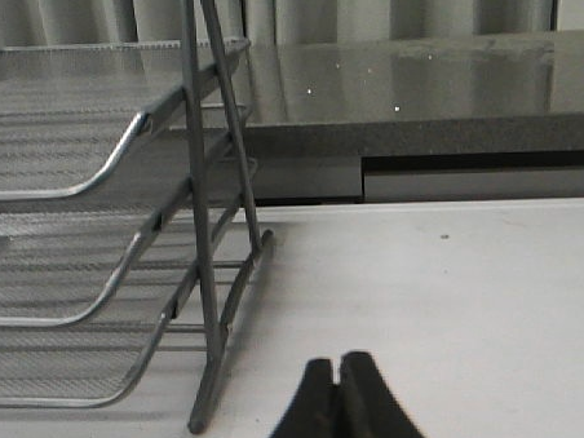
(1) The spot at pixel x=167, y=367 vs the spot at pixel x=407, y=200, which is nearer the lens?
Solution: the spot at pixel x=167, y=367
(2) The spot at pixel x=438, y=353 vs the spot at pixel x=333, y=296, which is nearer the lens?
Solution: the spot at pixel x=438, y=353
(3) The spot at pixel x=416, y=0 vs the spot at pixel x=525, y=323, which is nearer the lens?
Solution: the spot at pixel x=525, y=323
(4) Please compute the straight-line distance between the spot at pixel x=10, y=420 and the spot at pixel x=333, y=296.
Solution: 24.9 cm
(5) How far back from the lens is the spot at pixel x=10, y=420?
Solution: 42.1 cm
